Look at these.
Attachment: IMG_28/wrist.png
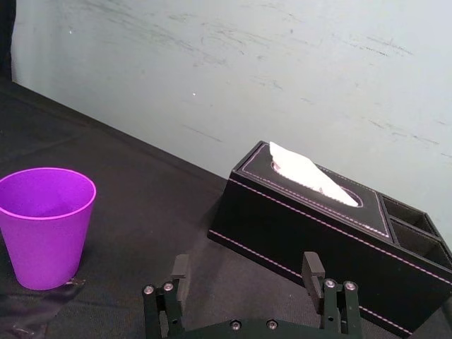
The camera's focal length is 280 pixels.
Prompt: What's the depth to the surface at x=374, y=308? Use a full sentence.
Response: The surface at x=374, y=308 lies at roughly 28.9 cm from the camera.

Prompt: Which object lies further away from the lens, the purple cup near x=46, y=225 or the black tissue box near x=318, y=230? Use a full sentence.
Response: Given the purple cup near x=46, y=225 and the black tissue box near x=318, y=230, the farther one from the lens is the black tissue box.

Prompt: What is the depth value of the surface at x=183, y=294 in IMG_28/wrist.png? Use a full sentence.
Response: The camera sees the surface at x=183, y=294 in IMG_28/wrist.png at a depth of 15.2 cm.

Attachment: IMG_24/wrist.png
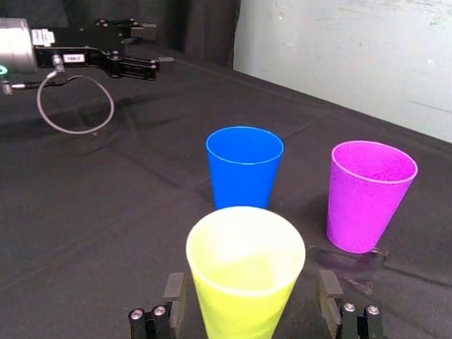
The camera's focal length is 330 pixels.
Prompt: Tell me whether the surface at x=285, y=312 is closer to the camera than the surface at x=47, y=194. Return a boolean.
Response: true

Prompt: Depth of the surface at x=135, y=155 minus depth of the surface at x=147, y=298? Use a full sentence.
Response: Along the viewing axis, the surface at x=135, y=155 lies beyond the surface at x=147, y=298 by 16.8 cm.

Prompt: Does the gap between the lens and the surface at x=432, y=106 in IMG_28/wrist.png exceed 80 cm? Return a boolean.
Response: false

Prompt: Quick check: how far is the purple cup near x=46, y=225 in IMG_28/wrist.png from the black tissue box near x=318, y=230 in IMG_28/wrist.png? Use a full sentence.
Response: The vector from the purple cup near x=46, y=225 in IMG_28/wrist.png to the black tissue box near x=318, y=230 in IMG_28/wrist.png has a length of 23.2 cm.

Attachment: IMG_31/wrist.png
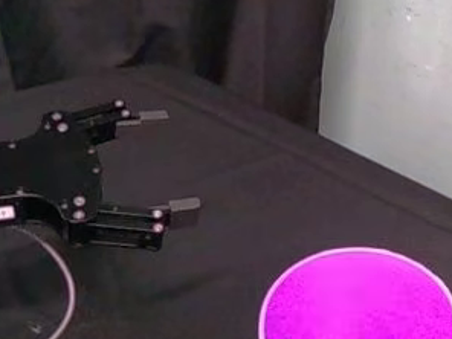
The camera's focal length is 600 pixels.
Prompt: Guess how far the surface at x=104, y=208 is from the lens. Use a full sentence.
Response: The surface at x=104, y=208 sits 35.0 cm from the camera.

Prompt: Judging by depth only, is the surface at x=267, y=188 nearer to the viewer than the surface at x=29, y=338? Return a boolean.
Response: false

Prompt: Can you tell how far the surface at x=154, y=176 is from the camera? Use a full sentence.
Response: Seen from the camera, the surface at x=154, y=176 lies at a depth of 59.7 cm.

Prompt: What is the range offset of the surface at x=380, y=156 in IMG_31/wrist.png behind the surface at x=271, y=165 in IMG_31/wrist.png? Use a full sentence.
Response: From the camera, the surface at x=380, y=156 in IMG_31/wrist.png is more distant than the surface at x=271, y=165 in IMG_31/wrist.png by 36.5 cm.

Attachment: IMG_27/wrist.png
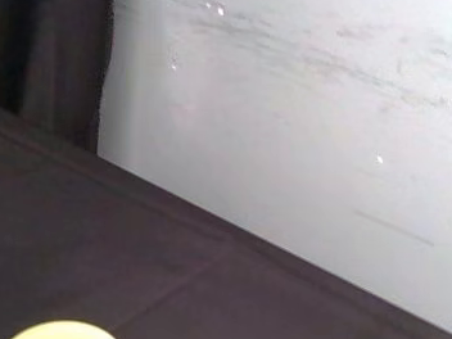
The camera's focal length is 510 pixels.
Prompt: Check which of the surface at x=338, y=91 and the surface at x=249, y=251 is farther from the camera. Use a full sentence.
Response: Of the surface at x=338, y=91 and the surface at x=249, y=251, the one with the larger depth is the surface at x=338, y=91.

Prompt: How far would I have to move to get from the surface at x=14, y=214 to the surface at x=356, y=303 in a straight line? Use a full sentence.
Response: Measured in 3D, the distance from the surface at x=14, y=214 to the surface at x=356, y=303 is 35.8 cm.

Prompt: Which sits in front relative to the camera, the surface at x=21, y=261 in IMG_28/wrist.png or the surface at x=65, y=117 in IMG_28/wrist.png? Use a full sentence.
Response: Between the surface at x=21, y=261 in IMG_28/wrist.png and the surface at x=65, y=117 in IMG_28/wrist.png, the lens is nearest to the surface at x=21, y=261 in IMG_28/wrist.png.

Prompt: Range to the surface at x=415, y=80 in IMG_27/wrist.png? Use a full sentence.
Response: The surface at x=415, y=80 in IMG_27/wrist.png has a depth from the camera of 69.0 cm.

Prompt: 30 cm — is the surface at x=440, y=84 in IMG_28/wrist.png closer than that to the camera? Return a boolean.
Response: false

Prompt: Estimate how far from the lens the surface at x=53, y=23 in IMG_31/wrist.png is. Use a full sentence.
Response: The picture puts the surface at x=53, y=23 in IMG_31/wrist.png at a depth of 80.8 cm.

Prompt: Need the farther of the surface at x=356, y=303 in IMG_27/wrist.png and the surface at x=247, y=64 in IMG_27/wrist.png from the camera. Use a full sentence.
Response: Of the surface at x=356, y=303 in IMG_27/wrist.png and the surface at x=247, y=64 in IMG_27/wrist.png, the camera is farther from the surface at x=247, y=64 in IMG_27/wrist.png.

